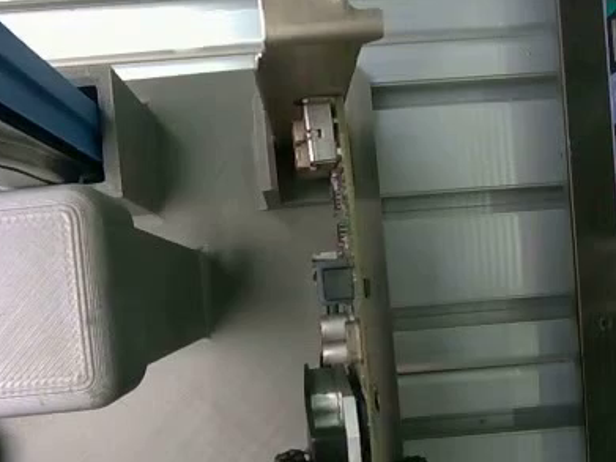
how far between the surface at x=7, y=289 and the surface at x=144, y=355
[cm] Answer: 2.4cm
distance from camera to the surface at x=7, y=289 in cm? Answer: 7.5cm
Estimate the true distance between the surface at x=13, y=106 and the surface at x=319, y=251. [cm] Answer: 11.4cm
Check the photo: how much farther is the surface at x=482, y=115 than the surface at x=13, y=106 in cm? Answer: 9.6cm
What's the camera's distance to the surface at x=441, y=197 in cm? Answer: 22.4cm
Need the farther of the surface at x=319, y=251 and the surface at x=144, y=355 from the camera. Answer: The surface at x=319, y=251
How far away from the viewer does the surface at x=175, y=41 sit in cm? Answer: 22.9cm
